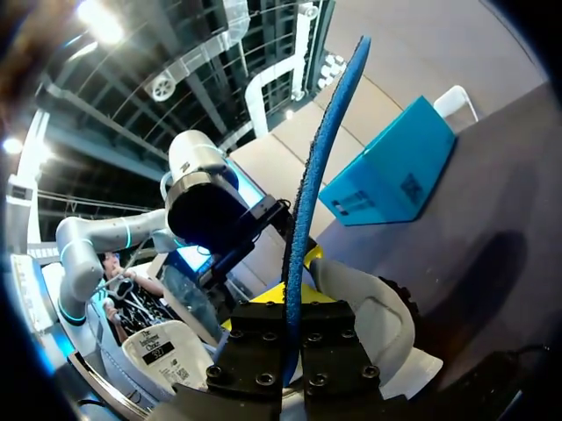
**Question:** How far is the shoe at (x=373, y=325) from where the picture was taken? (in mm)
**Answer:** Approx. 86 millimetres

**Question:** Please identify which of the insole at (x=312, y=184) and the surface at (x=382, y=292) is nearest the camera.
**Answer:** The insole at (x=312, y=184)

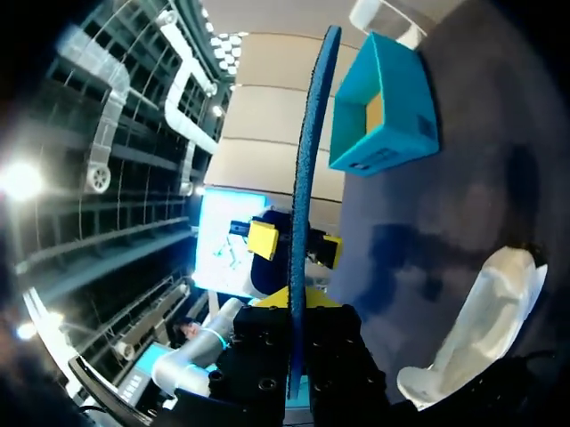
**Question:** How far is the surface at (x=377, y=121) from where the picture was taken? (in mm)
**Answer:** Approx. 530 millimetres

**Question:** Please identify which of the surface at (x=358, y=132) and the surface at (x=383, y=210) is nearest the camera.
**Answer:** The surface at (x=383, y=210)

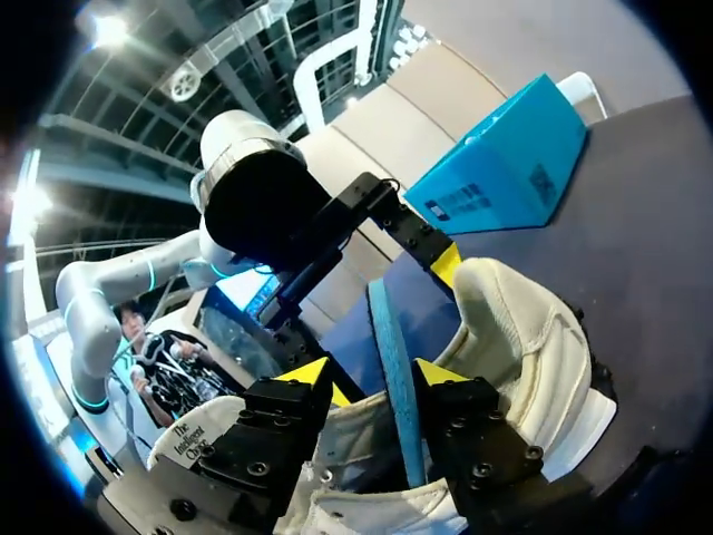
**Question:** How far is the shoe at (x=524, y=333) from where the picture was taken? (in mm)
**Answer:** Approx. 68 millimetres

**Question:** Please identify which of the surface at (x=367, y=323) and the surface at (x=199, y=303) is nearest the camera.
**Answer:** The surface at (x=367, y=323)

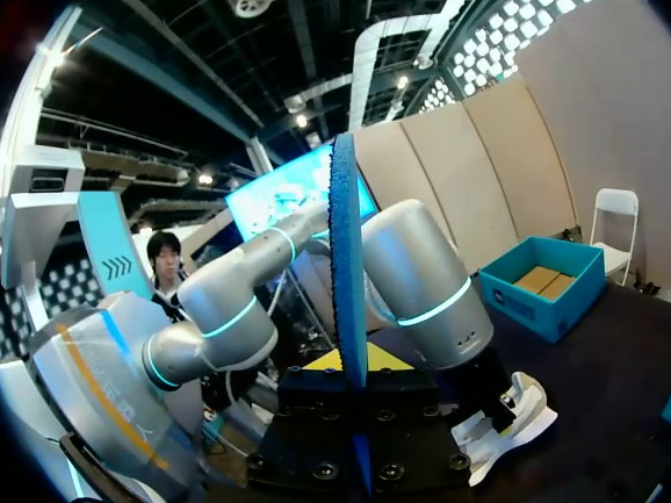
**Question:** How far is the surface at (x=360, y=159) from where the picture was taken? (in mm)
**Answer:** Approx. 1934 millimetres

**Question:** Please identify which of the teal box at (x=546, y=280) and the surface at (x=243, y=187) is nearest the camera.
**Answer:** The teal box at (x=546, y=280)

